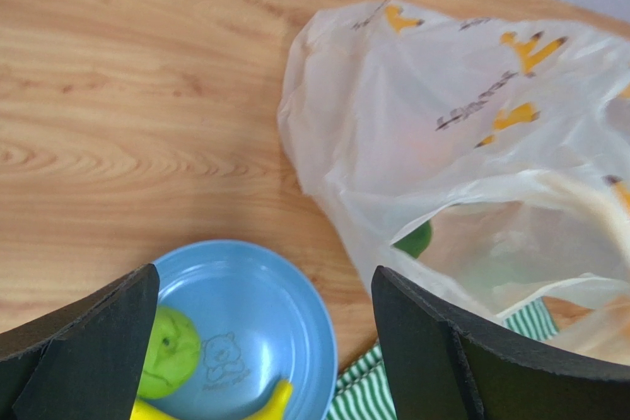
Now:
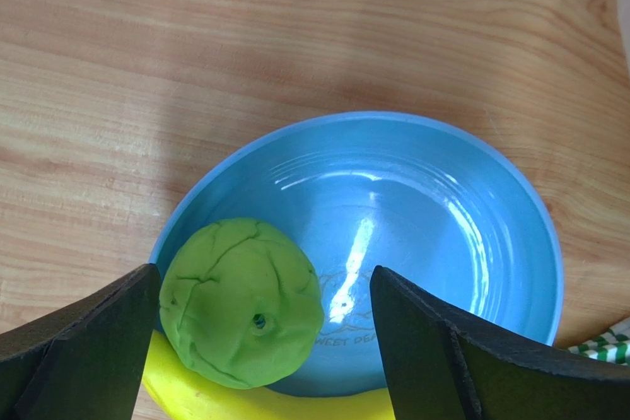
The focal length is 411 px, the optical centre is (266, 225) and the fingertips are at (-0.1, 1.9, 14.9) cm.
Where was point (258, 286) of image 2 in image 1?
[161, 321]
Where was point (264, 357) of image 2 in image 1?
[171, 360]
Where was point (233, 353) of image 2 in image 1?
[154, 361]
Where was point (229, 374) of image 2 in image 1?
[154, 375]
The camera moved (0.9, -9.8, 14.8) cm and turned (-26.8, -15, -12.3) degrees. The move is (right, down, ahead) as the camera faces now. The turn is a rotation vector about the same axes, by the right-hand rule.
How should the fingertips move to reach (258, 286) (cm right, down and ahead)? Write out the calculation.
In image 1: (161, 321)
Lens distortion: small
Without the rotation = (161, 321) rotated by (26.8, 15, 12.3) degrees = (275, 113)
Disparity in y = 113 - 286 = -173 px
Pixels from centre = 113 - 225 = -112 px
Depth = (focal length × move down - pixels from centre × move ahead) / disparity = (411 × (-9.8) - (-112) × 14.8) / (-173) = (-4027.8 - (-1657.6)) / (-173) = -2370.2 / (-173) = 13.7 cm
Right of the camera = (x - centre x) × depth / focal length = (258 - 266) × 13.7 / 411 = -0.3 cm
Down from the camera = (y - centre y) × depth / focal length = (286 - 225) × 13.7 / 411 = 2.0 cm
Offset = (right, down, depth) - fingertips = (-0.3, 2.0, 13.7) - (-0.1, 1.9, 14.9) = (-0.2, 0.1, -1.2) cm
Would closing now pinch that exact spot? yes
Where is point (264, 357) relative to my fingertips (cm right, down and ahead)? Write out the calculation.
In image 1: (171, 360)
Lens distortion: small
Without the rotation = (171, 360) rotated by (26.8, 15, 12.3) degrees = (278, 152)
Disparity in y = 152 - 357 = -205 px
Pixels from centre = 152 - 225 = -73 px
Depth = (focal length × move down - pixels from centre × move ahead) / disparity = (411 × (-9.8) - (-73) × 14.8) / (-205) = (-4027.8 - (-1080.4)) / (-205) = -2947.4 / (-205) = 14.4 cm
Right of the camera = (x - centre x) × depth / focal length = (264 - 266) × 14.4 / 411 = -0.1 cm
Down from the camera = (y - centre y) × depth / focal length = (357 - 225) × 14.4 / 411 = 4.6 cm
Offset = (right, down, depth) - fingertips = (-0.1, 4.6, 14.4) - (-0.1, 1.9, 14.9) = (0.0, 2.7, -0.5) cm
Would closing now pinch that exact spot? maybe
